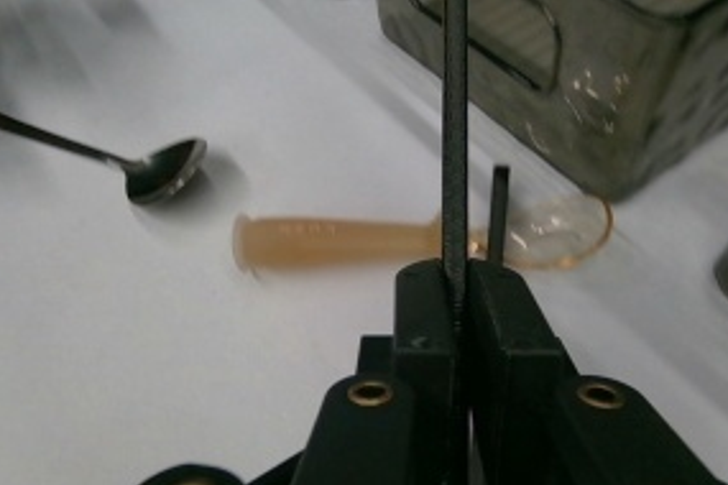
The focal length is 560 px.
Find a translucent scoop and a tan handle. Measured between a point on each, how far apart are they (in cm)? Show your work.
Translucent scoop: pixel (558, 231), depth ≈ 19.5 cm
Tan handle: pixel (292, 243), depth ≈ 19.4 cm
Gap across the image ≈ 9.3 cm
Depth gap = 19.5 − 19.4 = 0.1 cm
Total distance = √(gap across the image² + depth gap²) = √(9.3² + 0.1²) = 9.3 cm
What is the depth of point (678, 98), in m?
0.165
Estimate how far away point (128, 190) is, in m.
0.229
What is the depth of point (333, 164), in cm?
22.9
